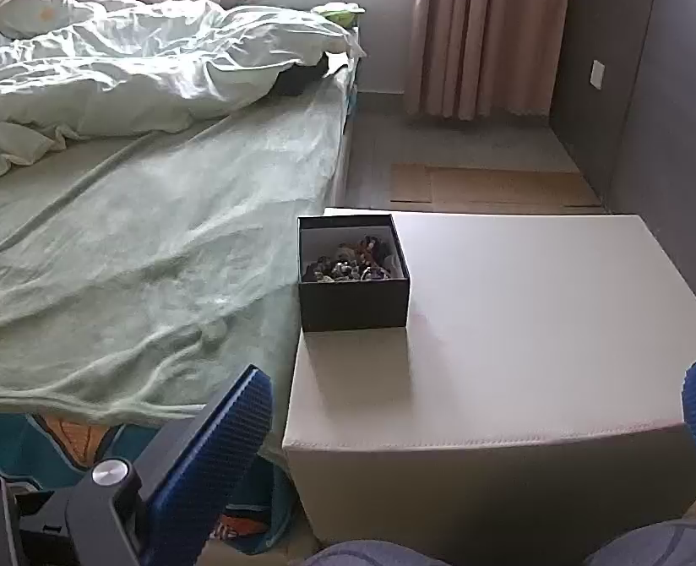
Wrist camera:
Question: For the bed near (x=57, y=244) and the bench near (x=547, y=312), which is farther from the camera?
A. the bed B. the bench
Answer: A. the bed

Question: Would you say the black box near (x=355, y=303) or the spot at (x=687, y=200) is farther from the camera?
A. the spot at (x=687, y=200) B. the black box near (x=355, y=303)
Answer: A. the spot at (x=687, y=200)

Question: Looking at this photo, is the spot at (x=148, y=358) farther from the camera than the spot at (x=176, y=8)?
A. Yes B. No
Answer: B. No

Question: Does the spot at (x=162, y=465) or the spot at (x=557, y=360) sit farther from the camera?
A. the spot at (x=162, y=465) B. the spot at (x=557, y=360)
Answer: B. the spot at (x=557, y=360)

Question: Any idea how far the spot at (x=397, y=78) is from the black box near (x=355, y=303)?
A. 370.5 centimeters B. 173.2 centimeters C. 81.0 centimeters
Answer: B. 173.2 centimeters

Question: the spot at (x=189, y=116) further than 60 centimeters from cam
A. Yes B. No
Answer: A. Yes

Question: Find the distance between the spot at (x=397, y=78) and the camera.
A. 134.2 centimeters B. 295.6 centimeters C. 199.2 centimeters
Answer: C. 199.2 centimeters

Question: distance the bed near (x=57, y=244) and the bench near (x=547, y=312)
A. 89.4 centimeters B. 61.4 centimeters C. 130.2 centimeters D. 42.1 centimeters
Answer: B. 61.4 centimeters

